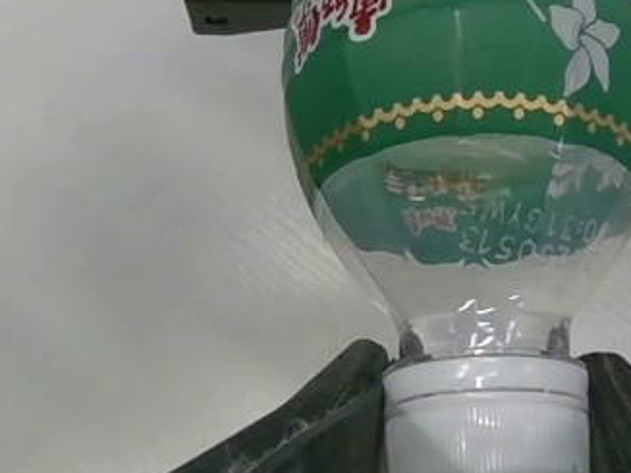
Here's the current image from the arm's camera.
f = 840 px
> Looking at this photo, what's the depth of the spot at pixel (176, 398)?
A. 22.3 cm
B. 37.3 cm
B
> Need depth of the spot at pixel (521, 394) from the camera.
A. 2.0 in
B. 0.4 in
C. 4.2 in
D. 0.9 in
C
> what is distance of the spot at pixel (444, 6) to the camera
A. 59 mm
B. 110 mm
B
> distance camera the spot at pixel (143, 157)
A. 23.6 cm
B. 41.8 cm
B
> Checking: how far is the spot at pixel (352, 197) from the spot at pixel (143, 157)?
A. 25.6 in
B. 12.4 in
B
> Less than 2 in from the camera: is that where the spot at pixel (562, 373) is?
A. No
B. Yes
A
